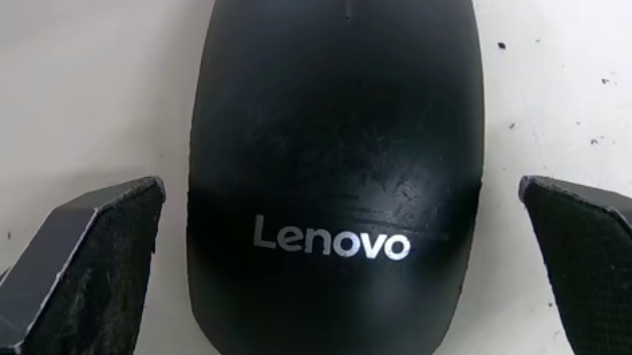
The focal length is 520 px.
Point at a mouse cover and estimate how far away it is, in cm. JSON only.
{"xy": [340, 152], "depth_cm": 9.1}
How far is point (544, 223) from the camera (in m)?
0.096
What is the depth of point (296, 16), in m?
0.104
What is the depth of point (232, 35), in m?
0.108
